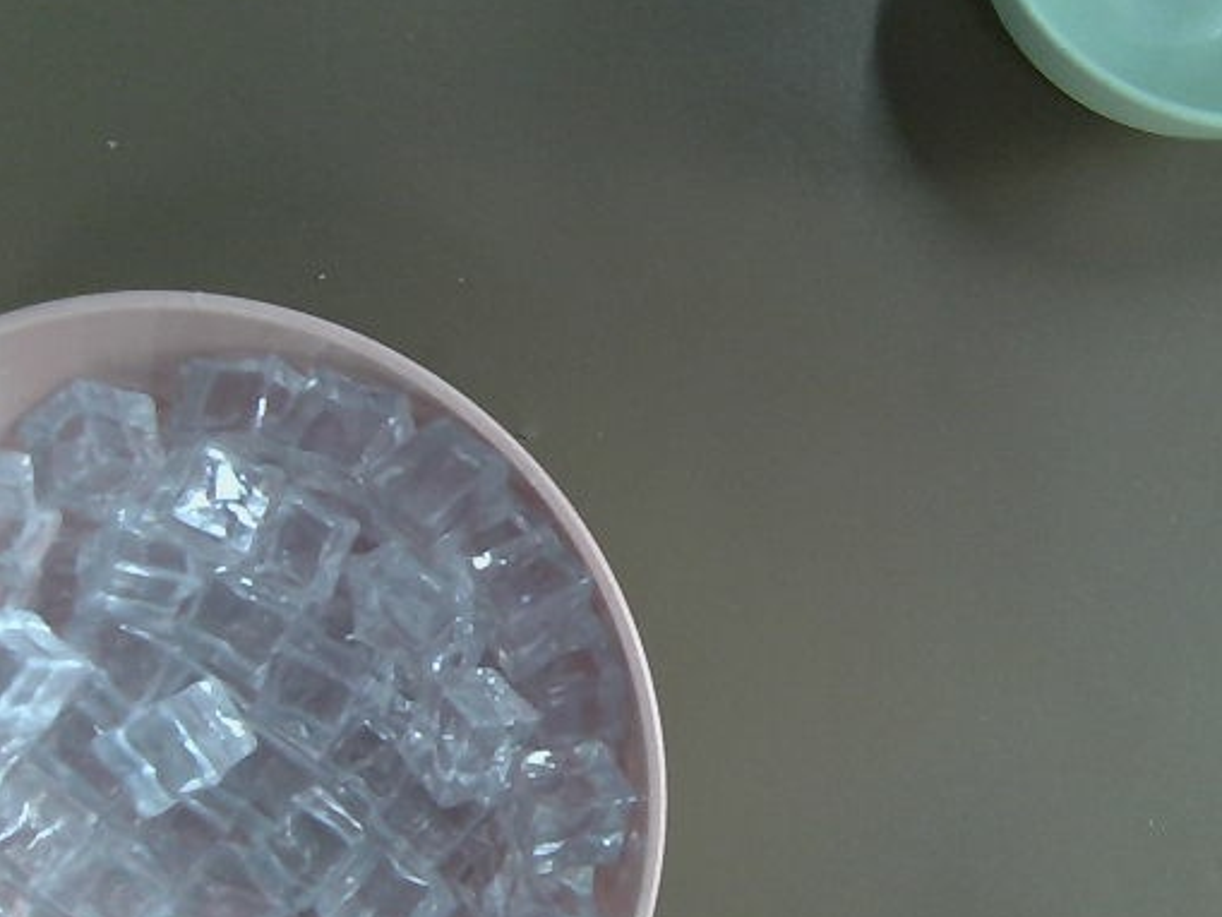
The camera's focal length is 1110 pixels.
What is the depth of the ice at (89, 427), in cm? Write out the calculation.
True size ≈ 2.9 cm
Edges: (74, 381), (115, 507)
Size in the image = √((115 − 74)² + (507 − 381)²) = 133 px
Depth = focal length × true size ÷ size in the image = 1110 × 2.9 ÷ 133 = 24.2 cm
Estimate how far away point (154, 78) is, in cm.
31.7
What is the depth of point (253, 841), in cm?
27.0
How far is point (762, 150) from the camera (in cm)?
31.8
